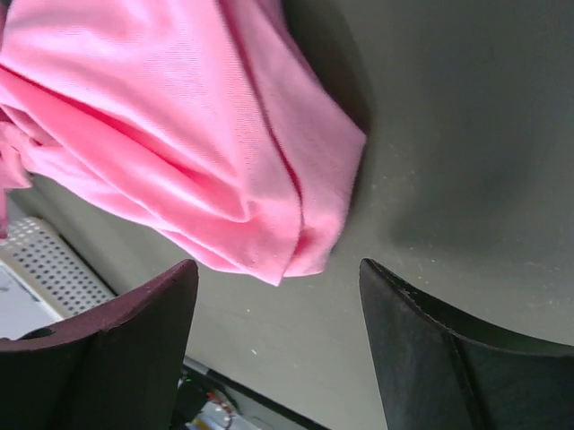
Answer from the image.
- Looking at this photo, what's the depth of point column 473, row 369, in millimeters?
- Approx. 61 mm
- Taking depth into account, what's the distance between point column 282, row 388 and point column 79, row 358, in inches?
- Approx. 14.8 in
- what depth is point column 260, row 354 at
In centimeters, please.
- Approx. 36.3 cm
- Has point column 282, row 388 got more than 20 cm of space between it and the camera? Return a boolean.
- True
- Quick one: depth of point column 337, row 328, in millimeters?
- Approx. 231 mm
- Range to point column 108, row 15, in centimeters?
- Approx. 13.5 cm
